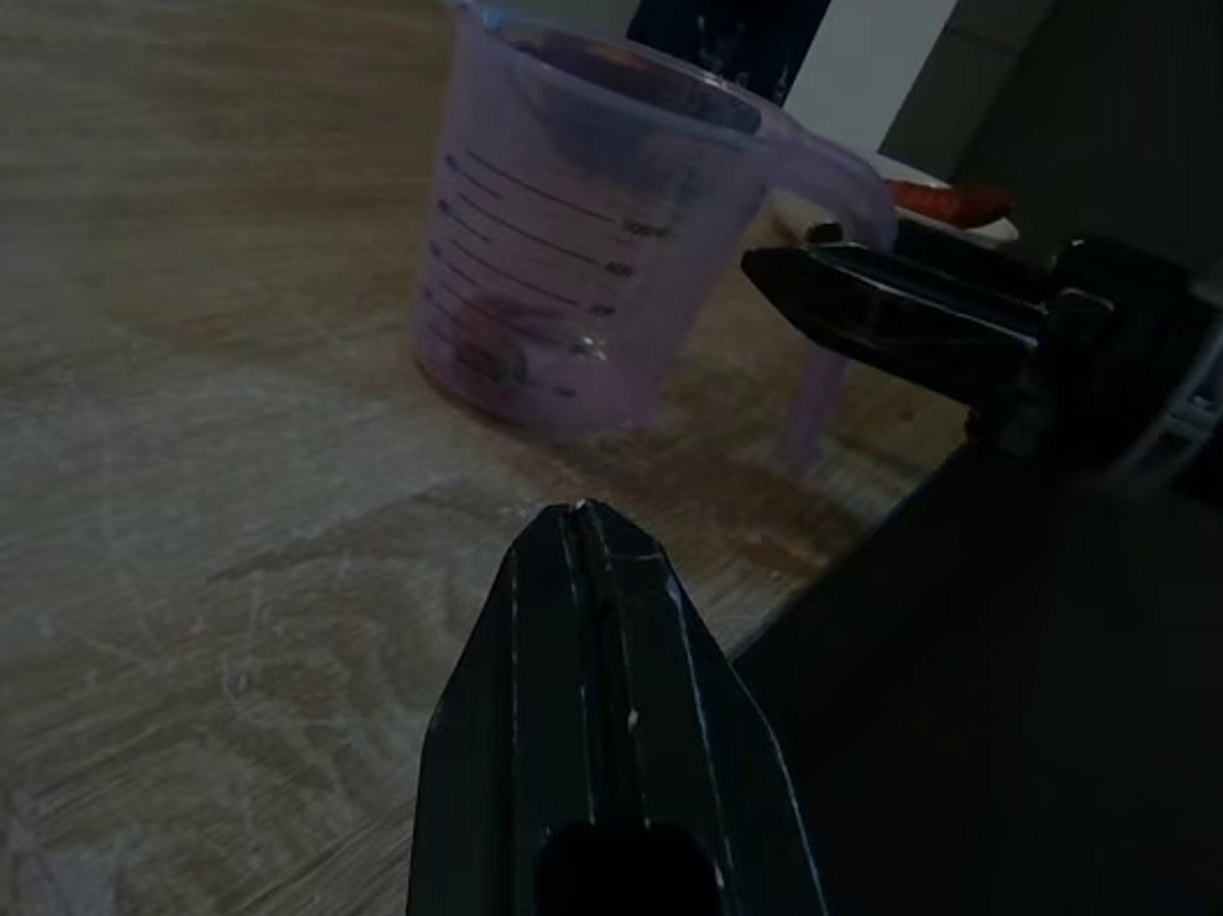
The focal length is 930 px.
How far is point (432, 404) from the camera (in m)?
0.28
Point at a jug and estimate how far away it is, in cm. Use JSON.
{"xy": [608, 171], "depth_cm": 23.4}
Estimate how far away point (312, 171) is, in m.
0.41
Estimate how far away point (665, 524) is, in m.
0.27
